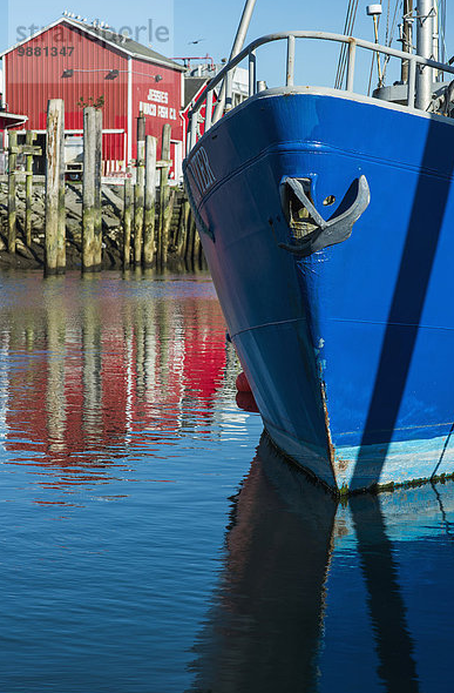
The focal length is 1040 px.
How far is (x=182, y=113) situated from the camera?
183ft

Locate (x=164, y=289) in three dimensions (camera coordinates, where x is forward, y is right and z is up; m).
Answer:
(27.96, -1.66, 1.52)

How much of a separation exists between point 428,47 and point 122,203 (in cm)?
3508

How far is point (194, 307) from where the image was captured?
22.7m

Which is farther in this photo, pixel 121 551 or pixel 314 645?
pixel 121 551

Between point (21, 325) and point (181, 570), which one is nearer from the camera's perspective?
point (181, 570)

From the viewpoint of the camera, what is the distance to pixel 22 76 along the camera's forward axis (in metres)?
51.5

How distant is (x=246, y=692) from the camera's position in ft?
12.4

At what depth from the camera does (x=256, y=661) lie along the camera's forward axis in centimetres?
403

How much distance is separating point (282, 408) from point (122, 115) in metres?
44.4

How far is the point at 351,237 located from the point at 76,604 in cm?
273

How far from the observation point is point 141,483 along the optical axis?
22.3 ft

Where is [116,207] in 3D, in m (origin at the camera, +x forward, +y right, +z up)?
(42.17, -4.45, 5.61)

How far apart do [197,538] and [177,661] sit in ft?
5.18

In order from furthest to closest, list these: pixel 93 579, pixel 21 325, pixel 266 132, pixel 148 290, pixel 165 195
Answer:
1. pixel 165 195
2. pixel 148 290
3. pixel 21 325
4. pixel 266 132
5. pixel 93 579

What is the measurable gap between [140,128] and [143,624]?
42.3m

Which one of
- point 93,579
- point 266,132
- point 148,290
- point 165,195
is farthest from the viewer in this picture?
point 165,195

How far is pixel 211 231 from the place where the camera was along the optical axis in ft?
25.6

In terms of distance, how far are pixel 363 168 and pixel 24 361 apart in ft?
25.0

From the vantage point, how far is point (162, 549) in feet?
17.6

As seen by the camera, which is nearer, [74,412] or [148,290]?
[74,412]

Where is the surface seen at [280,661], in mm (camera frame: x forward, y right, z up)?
(4044, 209, -1221)

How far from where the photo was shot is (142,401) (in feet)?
32.8
